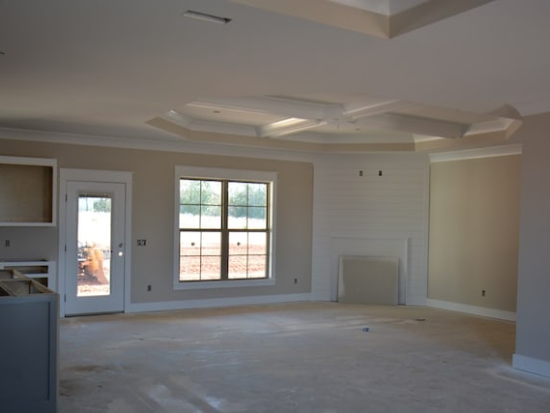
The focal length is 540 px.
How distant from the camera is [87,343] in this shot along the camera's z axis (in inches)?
234

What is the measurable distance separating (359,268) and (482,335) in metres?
2.72

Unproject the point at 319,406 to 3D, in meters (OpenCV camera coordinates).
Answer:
(0.35, 1.56, 4.20)

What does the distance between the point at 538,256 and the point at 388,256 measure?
411 cm

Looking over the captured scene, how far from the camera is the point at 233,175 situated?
858cm

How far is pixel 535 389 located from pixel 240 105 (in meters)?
4.16

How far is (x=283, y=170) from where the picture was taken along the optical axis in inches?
357

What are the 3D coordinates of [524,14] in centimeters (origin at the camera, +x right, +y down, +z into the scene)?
(133, -103, 285)

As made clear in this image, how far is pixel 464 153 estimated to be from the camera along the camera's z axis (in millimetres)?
8512

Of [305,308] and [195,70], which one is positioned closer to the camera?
[195,70]

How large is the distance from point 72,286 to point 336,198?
4.47 m

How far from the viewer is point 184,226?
8314 millimetres

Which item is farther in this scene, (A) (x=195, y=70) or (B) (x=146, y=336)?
(B) (x=146, y=336)

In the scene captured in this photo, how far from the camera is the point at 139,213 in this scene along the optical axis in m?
7.88

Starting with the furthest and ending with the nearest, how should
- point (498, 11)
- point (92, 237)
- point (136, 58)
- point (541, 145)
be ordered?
point (92, 237) → point (541, 145) → point (136, 58) → point (498, 11)

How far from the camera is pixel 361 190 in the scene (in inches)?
365

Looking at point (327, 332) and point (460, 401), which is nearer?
point (460, 401)

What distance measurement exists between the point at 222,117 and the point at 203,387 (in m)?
3.94

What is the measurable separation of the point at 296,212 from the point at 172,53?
18.8ft

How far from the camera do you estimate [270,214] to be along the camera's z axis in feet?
29.6

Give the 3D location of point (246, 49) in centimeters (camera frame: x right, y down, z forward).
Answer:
(-19, -103, 355)

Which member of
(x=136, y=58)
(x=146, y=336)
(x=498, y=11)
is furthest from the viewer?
(x=146, y=336)

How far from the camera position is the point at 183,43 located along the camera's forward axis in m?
3.41
